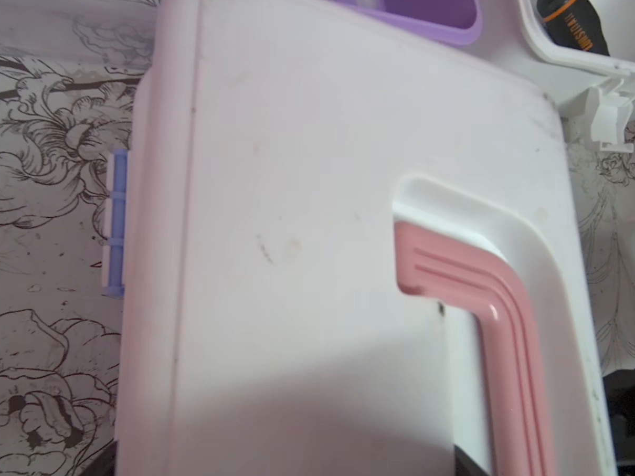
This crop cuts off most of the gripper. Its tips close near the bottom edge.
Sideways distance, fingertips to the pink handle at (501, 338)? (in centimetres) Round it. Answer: Right 6 cm
